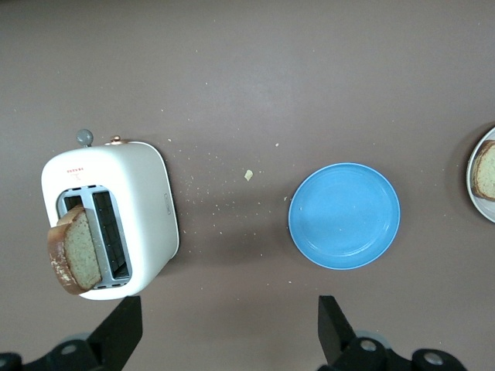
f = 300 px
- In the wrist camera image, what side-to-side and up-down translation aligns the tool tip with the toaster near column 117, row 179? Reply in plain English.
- To face the toaster near column 117, row 179 head-on, the hand should translate 0.168 m to the left and 0.053 m up.
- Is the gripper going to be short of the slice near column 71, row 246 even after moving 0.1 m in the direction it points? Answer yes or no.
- Yes
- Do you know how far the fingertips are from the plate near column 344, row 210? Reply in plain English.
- The gap from the gripper tips to the plate near column 344, row 210 is around 0.429 m.
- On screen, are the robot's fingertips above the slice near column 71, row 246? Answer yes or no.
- No.
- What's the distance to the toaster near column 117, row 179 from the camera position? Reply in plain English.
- Relative to the camera, the toaster near column 117, row 179 sits at a depth of 0.402 m.
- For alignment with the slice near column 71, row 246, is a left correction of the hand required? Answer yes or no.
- Yes
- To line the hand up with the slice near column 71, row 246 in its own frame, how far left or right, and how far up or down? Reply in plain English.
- To line the gripper up with the slice near column 71, row 246 in its own frame, it should move 0.214 m to the left and 0.029 m down.
